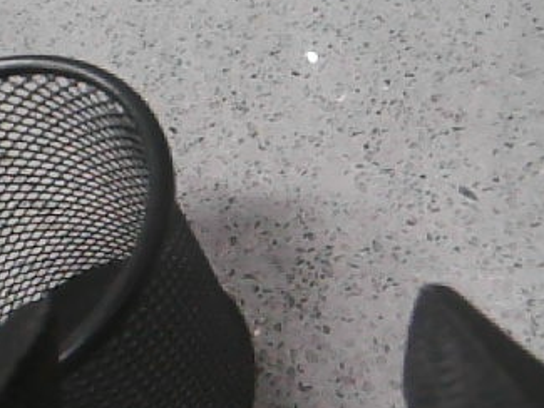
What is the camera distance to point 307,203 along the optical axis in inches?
10.67

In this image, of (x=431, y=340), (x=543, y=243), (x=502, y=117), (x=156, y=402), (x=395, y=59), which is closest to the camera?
(x=431, y=340)

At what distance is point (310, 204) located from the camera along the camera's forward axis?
271 millimetres

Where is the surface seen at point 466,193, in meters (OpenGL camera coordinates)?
(0.061, 0.004, -0.261)

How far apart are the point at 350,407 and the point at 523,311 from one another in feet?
0.18

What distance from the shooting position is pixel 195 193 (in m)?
0.28

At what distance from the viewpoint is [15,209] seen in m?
0.23

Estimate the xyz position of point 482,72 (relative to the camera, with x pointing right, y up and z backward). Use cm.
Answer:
(7.3, 4.6, -28.6)

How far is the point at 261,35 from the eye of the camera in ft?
1.04

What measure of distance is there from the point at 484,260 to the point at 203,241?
8.8 centimetres

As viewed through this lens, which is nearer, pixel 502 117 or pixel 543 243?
pixel 543 243

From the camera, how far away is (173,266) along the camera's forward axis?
0.573ft

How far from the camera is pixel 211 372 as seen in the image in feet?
0.68

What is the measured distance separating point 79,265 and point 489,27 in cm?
16.7

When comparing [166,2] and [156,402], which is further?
[166,2]

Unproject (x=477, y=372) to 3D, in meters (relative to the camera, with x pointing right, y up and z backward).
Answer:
(0.022, -0.018, -0.091)

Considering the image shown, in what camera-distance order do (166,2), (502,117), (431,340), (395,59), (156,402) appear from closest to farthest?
1. (431,340)
2. (156,402)
3. (502,117)
4. (395,59)
5. (166,2)

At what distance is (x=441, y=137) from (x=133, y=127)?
13.0 centimetres

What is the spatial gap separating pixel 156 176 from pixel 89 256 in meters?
0.10

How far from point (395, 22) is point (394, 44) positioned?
11mm

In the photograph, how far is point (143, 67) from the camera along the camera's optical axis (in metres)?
0.32

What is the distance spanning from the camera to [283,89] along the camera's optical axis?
0.987 feet
